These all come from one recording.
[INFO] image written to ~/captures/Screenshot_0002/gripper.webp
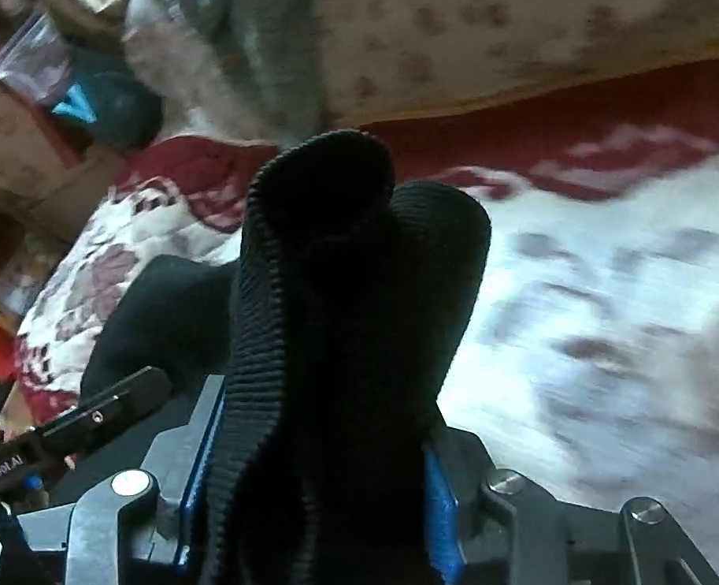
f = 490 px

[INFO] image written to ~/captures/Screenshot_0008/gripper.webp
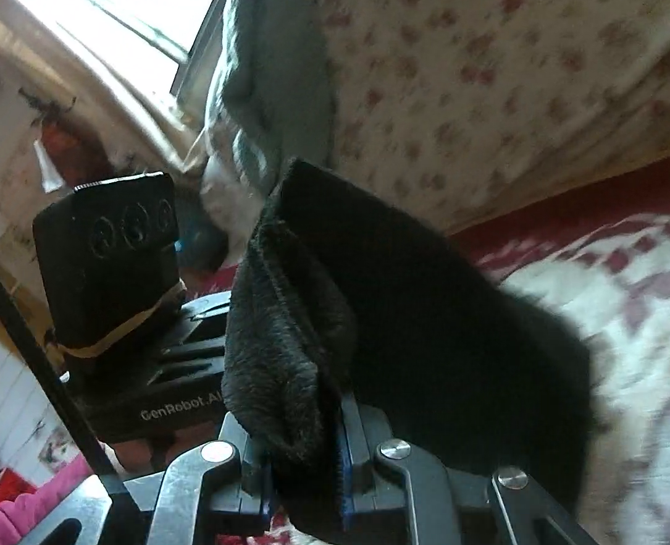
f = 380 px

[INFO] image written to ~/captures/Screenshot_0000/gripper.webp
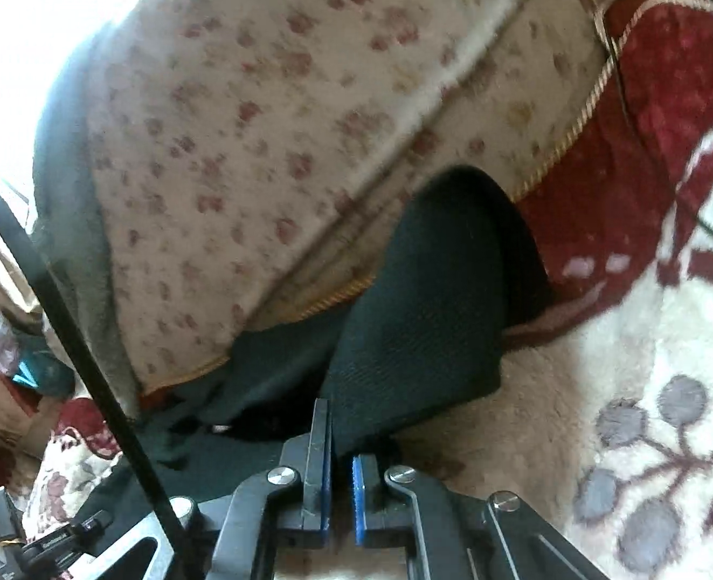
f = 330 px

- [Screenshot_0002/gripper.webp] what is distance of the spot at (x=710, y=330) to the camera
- roughly 14.6 centimetres
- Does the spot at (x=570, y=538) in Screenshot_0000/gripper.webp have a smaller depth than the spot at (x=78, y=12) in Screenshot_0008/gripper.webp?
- yes
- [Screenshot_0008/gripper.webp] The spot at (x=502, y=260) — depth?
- roughly 36.9 centimetres
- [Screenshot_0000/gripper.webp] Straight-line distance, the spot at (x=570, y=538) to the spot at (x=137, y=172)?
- roughly 53.2 centimetres
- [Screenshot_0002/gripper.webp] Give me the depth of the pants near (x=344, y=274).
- roughly 10.1 centimetres
